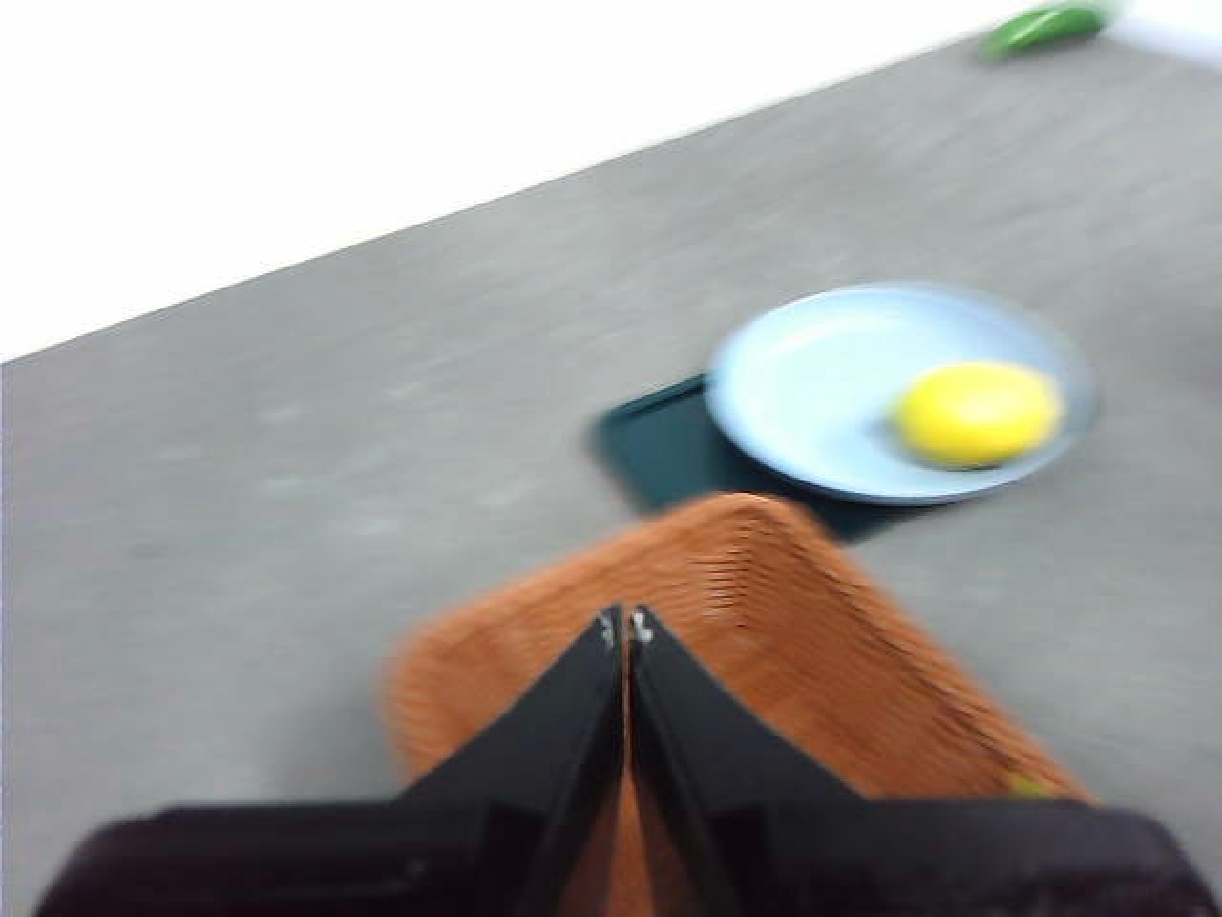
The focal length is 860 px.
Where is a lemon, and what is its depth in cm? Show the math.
Location: (969, 415)
Edges: (978, 362), (978, 467)
Size in the image = 467 - 362 = 105 px
Physical size: about 5.9 cm
Distance = focal length * physical size / size in the image = 860 * 5.9 / 105 = 48.3 cm
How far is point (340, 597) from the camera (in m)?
0.476
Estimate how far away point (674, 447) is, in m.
0.540
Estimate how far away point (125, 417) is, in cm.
61.3
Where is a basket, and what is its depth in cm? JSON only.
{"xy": [739, 572], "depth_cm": 42.1}
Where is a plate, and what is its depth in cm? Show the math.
Location: (808, 381)
Edges: (707, 393), (1095, 393)
Size in the image = 1095 - 707 = 388 px
Physical size: about 24.3 cm
Distance = focal length * physical size / size in the image = 860 * 24.3 / 388 = 53.9 cm
